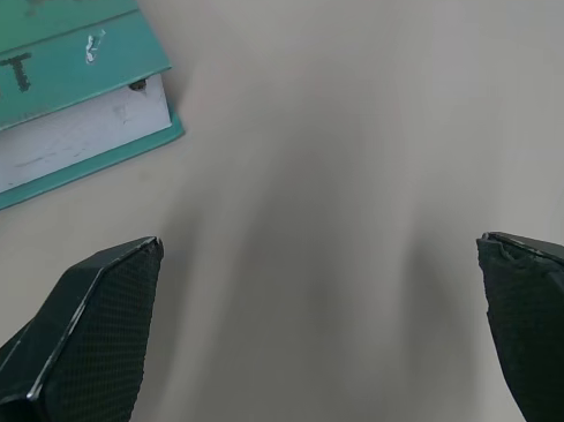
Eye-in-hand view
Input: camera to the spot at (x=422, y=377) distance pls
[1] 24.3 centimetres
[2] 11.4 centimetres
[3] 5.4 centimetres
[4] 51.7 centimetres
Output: 2
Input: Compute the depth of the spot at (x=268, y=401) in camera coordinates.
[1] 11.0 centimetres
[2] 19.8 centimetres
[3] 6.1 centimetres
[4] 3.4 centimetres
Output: 1
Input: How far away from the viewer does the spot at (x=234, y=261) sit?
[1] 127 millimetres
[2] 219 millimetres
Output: 1
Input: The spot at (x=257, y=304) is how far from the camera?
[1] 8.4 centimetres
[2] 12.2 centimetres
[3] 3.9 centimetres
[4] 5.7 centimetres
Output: 2
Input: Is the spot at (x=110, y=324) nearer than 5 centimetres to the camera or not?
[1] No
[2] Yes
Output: 1
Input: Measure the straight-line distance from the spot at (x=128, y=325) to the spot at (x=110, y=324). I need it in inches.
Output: 0.3 inches.
